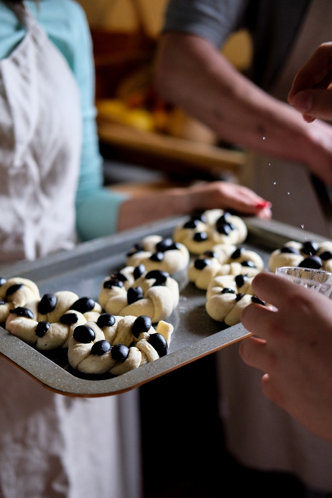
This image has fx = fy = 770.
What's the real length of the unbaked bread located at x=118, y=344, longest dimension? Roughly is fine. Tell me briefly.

Roughly 95 mm.

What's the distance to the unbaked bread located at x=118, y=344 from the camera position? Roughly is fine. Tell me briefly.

About 701 mm.

